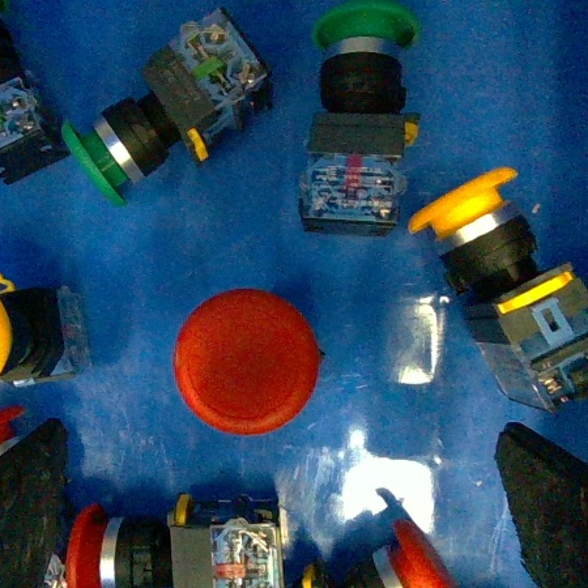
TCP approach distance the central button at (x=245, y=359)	0.035 meters
